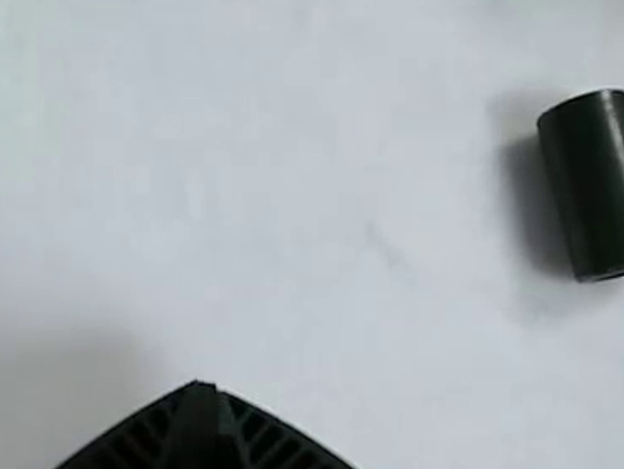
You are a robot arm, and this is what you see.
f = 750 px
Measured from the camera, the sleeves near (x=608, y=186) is 5.9 inches away.
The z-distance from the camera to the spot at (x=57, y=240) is 6.2 inches.
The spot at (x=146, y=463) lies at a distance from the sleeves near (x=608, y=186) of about 3.9 inches.
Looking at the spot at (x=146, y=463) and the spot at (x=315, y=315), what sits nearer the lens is the spot at (x=146, y=463).
